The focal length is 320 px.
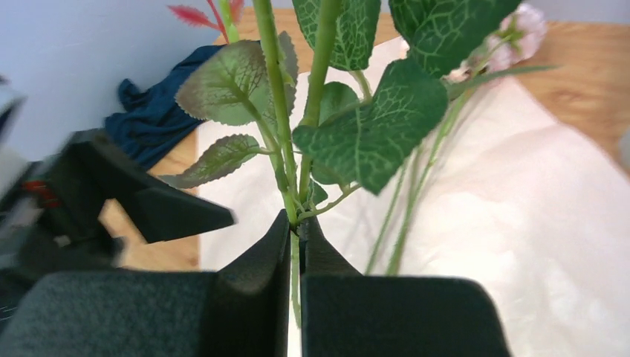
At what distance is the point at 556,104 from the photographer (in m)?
0.428

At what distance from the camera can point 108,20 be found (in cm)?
63.1

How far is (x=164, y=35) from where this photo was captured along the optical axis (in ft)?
2.382

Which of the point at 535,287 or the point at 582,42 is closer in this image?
the point at 535,287

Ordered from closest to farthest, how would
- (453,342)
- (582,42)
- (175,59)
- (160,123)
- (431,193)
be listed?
(453,342), (431,193), (582,42), (160,123), (175,59)

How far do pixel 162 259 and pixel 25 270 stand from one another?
16.00 inches

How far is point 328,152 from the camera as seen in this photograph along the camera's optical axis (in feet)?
0.285

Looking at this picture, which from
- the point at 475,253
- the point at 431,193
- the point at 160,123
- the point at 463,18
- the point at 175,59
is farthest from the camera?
the point at 175,59

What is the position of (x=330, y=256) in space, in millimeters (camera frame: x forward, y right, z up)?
(89, 5, -22)

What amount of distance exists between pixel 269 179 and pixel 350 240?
17.5 cm

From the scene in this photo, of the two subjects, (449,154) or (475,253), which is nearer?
(475,253)

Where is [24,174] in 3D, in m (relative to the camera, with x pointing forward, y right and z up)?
(0.181, -0.165, 0.001)

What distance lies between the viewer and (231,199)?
53.0 cm

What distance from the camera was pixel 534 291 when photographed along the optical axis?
0.326m

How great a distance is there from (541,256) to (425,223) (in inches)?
4.90

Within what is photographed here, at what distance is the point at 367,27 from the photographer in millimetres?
101

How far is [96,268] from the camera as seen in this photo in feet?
0.578

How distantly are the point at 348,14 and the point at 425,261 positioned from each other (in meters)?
0.342

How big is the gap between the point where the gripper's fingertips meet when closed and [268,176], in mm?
385

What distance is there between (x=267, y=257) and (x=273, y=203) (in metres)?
0.414

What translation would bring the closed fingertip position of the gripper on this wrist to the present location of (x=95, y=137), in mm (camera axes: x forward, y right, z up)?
(63, -139, 46)

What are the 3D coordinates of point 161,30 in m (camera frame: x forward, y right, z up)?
(0.719, -0.342, 0.330)

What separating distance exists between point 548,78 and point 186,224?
513 mm

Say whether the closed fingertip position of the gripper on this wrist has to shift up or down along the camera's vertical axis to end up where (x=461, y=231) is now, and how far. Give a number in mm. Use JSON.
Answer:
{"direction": "down", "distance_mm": 47}

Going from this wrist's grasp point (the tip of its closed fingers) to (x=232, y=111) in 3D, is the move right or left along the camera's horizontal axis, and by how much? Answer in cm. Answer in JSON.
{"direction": "left", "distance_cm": 2.2}

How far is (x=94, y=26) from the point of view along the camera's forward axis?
614 mm

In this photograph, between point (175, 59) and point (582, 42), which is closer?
point (582, 42)
